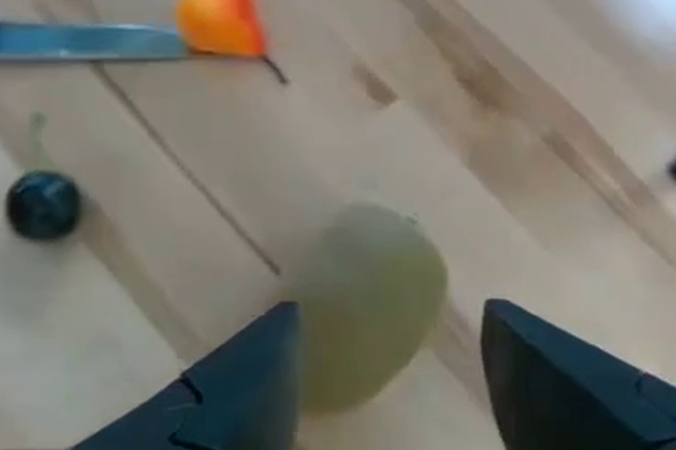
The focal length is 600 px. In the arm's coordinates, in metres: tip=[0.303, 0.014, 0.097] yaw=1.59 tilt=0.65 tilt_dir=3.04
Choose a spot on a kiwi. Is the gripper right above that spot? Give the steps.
Kiwi: at (365, 306)
Where the gripper would land: (356, 364)
Error right in the picture ≈ 0.002 m
Error up in the picture ≈ 0.017 m
Picture right, in the arm's axes = (cos(yaw), sin(yaw)) = (cos(1.59), sin(1.59)) = (-0.019, 1.000)
Picture up, in the arm's axes = (-sin(yaw), cos(yaw)) = (-1.000, -0.019)
Move = error right × picture right + error up × picture up = 0.002 × (-0.019, 1.000) + 0.017 × (-1.000, -0.019) = (-0.017, 0.002) m
Goal = tip + move = (0.303, 0.014) + (-0.017, 0.002) = (0.286, 0.016) m
Length of the move = √((-0.017)² + 0.002²) = 0.017 m
Lined up (within 0.02 m)? 0.017 < 0.02, so yes
